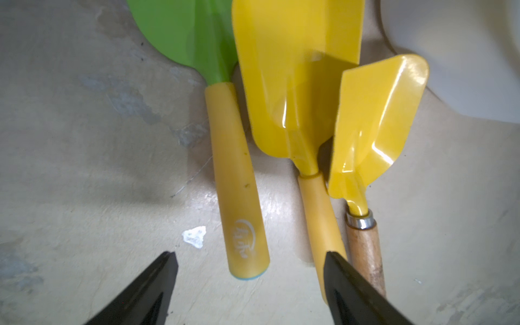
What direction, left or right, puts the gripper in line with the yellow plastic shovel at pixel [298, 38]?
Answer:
Right!
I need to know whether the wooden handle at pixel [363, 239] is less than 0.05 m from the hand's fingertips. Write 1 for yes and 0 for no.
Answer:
0
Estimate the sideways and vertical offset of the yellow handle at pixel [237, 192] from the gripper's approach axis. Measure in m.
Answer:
The in-plane displacement from the gripper axis to the yellow handle at pixel [237, 192] amounts to 0.007 m left and 0.030 m up.
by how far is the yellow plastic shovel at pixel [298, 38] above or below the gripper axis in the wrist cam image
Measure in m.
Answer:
It's 0.097 m up.
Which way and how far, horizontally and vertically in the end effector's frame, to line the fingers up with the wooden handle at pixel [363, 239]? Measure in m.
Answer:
The sideways and vertical offset from the gripper's axis to the wooden handle at pixel [363, 239] is 0.086 m right and 0.027 m down.
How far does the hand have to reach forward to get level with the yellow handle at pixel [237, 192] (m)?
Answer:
The yellow handle at pixel [237, 192] is 0.015 m ahead.
